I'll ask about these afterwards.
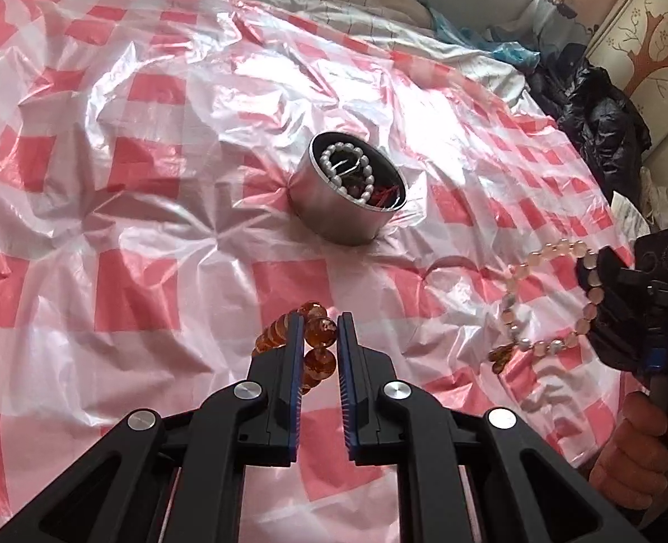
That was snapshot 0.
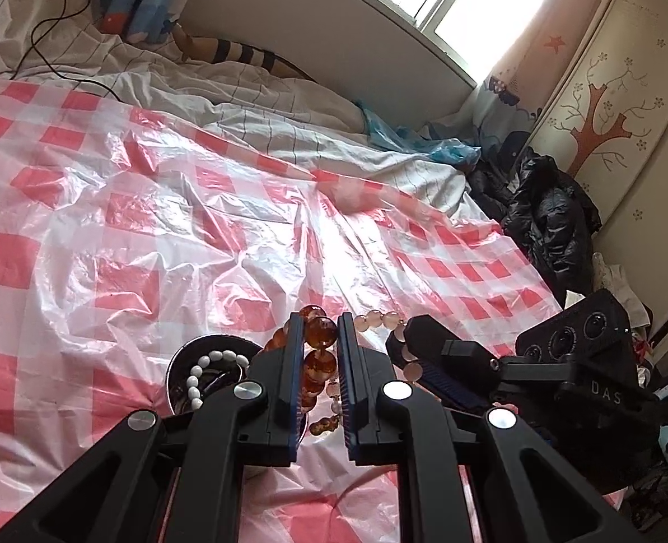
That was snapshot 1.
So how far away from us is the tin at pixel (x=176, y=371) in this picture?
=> 19.7 cm
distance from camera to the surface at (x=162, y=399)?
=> 20.8 cm
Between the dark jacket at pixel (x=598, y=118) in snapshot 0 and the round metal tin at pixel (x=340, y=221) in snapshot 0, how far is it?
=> 105.3 cm
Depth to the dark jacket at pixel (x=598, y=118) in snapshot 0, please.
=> 76.8 cm
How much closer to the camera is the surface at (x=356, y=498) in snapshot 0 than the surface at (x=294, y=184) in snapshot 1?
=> 38.4 cm
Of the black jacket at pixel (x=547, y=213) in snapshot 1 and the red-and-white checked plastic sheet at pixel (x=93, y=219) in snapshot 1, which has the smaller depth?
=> the red-and-white checked plastic sheet
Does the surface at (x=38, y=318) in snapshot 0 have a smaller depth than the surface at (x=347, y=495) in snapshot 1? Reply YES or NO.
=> YES
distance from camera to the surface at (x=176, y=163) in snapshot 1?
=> 41.6 cm
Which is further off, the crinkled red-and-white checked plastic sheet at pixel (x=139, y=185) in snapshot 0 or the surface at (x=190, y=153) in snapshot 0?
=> the surface at (x=190, y=153) in snapshot 0
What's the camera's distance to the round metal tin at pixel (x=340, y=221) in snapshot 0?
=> 27.8 cm
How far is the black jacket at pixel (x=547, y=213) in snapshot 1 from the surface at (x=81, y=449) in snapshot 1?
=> 112.5 cm
